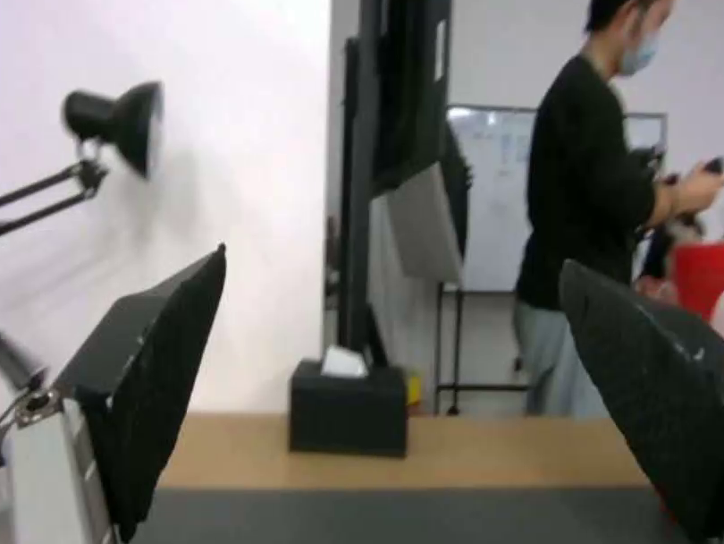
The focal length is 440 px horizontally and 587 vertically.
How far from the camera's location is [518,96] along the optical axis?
112.07 inches

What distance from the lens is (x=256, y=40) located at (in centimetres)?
82.3

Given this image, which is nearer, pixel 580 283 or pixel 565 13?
pixel 580 283

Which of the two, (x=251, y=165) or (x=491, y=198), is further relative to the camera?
(x=491, y=198)

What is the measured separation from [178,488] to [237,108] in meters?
0.52

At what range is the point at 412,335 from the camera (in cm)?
294.7

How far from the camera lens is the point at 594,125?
1.25m

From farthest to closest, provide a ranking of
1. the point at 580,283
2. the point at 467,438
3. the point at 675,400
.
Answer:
the point at 467,438 → the point at 580,283 → the point at 675,400

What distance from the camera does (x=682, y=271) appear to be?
1.649ft

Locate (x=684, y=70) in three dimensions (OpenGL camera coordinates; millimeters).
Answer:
(2104, 988, -2835)

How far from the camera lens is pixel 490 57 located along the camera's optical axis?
9.302ft

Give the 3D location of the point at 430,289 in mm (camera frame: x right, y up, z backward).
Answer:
(459, -90, -2921)

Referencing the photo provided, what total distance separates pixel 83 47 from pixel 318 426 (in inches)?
26.50

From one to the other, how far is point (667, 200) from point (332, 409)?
1096 mm

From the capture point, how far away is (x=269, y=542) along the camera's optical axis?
1.589 feet

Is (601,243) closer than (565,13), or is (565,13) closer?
(601,243)

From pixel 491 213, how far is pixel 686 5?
163.3 centimetres

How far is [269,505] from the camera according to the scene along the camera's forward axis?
1.815 ft

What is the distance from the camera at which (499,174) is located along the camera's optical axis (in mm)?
2793

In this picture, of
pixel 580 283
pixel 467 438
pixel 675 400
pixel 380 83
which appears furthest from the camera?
pixel 380 83

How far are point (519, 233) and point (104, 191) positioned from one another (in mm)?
2528

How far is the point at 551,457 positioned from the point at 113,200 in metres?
0.86

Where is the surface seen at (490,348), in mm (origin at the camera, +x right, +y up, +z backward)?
(878, -395, -2973)
